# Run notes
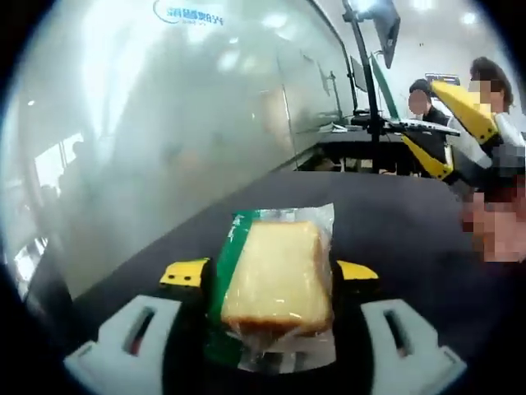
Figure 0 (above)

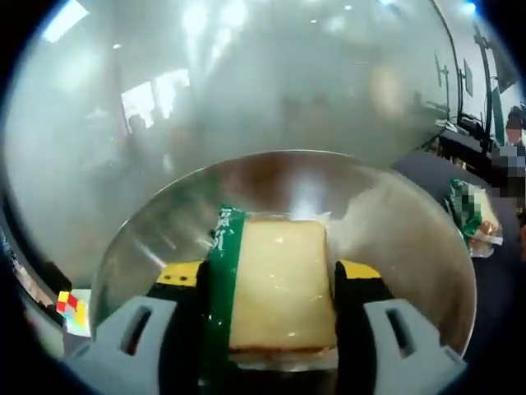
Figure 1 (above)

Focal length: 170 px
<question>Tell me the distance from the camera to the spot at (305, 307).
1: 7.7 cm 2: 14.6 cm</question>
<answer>1</answer>
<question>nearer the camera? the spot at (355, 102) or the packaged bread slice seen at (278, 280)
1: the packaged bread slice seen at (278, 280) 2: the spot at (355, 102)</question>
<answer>1</answer>
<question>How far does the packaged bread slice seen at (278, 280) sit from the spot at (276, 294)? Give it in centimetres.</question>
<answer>0.9 cm.</answer>
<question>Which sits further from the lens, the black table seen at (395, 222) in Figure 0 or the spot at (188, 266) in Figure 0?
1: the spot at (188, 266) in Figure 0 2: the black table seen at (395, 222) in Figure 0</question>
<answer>2</answer>
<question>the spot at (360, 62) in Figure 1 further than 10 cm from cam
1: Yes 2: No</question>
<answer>1</answer>
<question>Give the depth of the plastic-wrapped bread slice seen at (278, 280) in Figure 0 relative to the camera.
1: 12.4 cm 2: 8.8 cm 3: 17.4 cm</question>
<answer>2</answer>
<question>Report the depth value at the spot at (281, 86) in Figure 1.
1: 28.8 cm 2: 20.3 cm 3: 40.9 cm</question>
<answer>2</answer>
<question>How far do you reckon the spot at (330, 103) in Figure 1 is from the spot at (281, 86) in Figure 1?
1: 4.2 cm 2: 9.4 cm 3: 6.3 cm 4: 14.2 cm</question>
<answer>2</answer>
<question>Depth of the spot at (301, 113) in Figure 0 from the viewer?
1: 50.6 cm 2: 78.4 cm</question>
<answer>2</answer>
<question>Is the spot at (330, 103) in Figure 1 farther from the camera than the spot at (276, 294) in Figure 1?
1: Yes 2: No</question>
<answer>1</answer>
